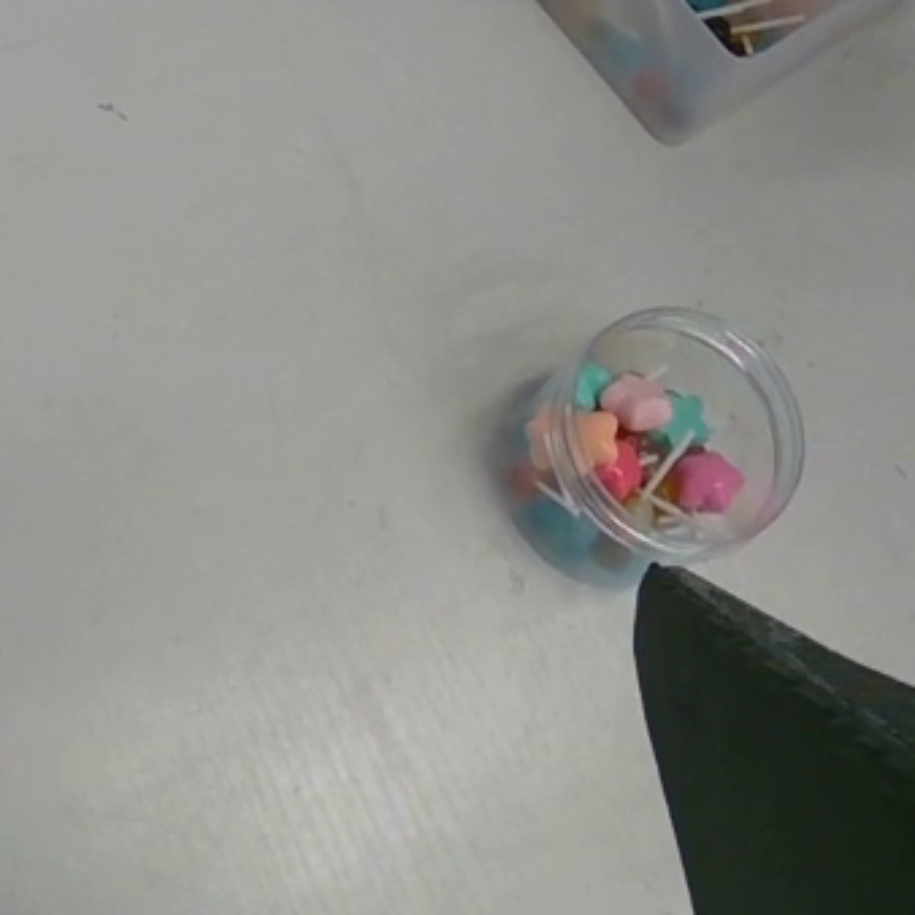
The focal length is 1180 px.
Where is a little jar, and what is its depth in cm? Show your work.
Location: (653, 437)
Edges: (520, 528), (780, 372)
Size in the image = sqrt((780 - 520)^2 + (528 - 372)^2) = 303 px
Real size ≈ 10.2 cm
Depth = focal length * real size / size in the image = 1180 * 10.2 / 303 = 39.7 cm
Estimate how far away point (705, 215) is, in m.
0.482
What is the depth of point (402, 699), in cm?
39.0
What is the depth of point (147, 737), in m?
0.370
